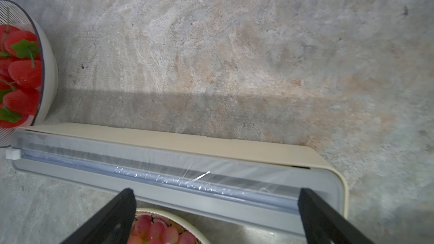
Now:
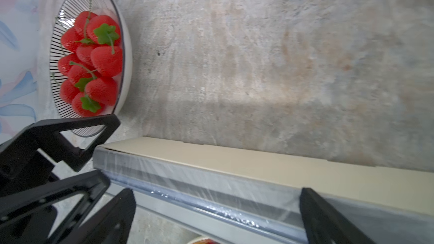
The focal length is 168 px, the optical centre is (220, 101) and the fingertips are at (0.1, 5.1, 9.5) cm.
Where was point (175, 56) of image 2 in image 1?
[97, 70]
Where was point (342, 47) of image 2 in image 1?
[208, 68]
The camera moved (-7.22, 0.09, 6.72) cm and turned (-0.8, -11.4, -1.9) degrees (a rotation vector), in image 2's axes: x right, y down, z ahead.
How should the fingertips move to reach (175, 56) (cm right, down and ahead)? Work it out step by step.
Match in image 1: (97, 70)
Lens distortion: small
Corrected for the turn = (97, 70) rotated by (0.8, 11.4, 1.9) degrees = (143, 68)
Parallax in x = 143 - 175 = -32 px
Pixels from centre = 143 - 220 = -77 px
Depth = (focal length * move right - pixels from centre * move ahead) / parallax = (168 * (-7.22) - (-77) * 6.72) / (-32) = (-1212.96 - (-517.44)) / (-32) = -695.52 / (-32) = 21.7 cm
Right of the camera ≈ -5.8 cm
Down from the camera ≈ -5.4 cm
From the fingertips = (right, down, depth) - fingertips = (-5.8, -5.4, 21.7) - (0.1, 5.1, 9.5) = (-5.9, -10.5, 12.2) cm
Between the fingers? no
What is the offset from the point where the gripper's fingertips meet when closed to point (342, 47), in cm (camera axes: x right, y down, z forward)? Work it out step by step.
Match in image 1: (208, 68)
Lens distortion: small
Corrected for the turn = (208, 68) rotated by (0.8, 11.4, 1.9) degrees = (243, 66)
Parallax in x = 243 - 342 = -99 px
Pixels from centre = 243 - 220 = 23 px
Depth = (focal length * move right - pixels from centre * move ahead) / parallax = (168 * (-7.22) - 23 * 6.72) / (-99) = (-1212.96 - 154.56) / (-99) = -1367.52 / (-99) = 13.8 cm
Right of the camera ≈ 10.1 cm
Down from the camera ≈ -4.1 cm
From the fingertips = (right, down, depth) - fingertips = (10.1, -4.1, 13.8) - (0.1, 5.1, 9.5) = (10.0, -9.2, 4.3) cm
Between the fingers? no
